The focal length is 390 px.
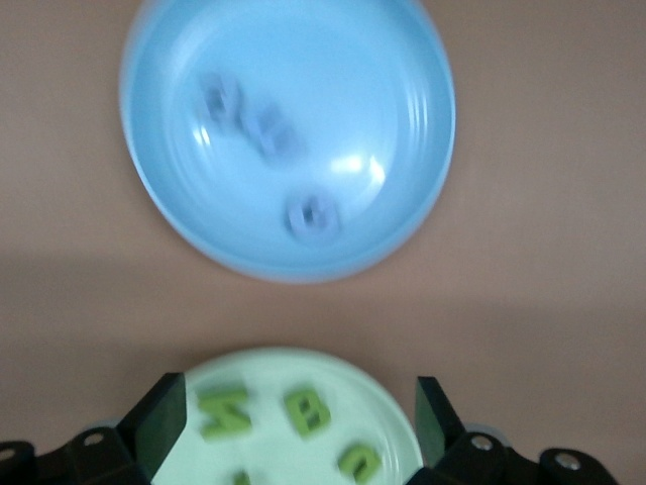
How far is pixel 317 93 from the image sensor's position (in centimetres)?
23.9

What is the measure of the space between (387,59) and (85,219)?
207 mm

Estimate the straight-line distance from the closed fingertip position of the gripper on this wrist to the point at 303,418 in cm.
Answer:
9.3

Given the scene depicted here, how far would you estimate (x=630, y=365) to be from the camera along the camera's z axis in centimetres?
29.1

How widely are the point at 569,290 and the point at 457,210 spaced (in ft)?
0.34

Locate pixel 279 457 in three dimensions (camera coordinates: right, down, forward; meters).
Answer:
(-0.030, 0.134, 0.248)

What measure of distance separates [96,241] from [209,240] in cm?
6.7

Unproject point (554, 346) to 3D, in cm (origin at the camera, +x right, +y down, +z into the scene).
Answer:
(16.5, 7.2, 28.0)

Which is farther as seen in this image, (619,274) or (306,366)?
(619,274)

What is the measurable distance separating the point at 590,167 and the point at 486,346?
14.8cm

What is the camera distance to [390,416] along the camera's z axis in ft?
0.81

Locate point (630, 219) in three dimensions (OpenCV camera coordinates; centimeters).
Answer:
(22.3, -2.0, 28.4)

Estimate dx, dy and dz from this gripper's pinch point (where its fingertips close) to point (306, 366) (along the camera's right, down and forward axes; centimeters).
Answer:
(-0.2, 1.2, 7.8)

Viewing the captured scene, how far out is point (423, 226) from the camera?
259 mm

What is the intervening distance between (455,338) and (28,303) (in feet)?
0.87

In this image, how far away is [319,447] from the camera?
0.821 ft

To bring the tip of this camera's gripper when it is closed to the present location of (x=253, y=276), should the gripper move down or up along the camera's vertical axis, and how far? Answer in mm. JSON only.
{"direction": "up", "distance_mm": 44}

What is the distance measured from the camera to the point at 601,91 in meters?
0.27

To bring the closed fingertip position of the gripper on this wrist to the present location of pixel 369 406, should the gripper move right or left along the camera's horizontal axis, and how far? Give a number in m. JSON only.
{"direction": "right", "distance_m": 0.038}

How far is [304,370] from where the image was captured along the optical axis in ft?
0.80

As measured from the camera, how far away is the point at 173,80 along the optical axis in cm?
22.1

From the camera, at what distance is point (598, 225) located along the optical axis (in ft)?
0.92

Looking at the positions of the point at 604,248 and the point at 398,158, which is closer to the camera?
the point at 398,158

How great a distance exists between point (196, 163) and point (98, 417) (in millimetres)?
165

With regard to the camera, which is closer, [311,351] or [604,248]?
[311,351]
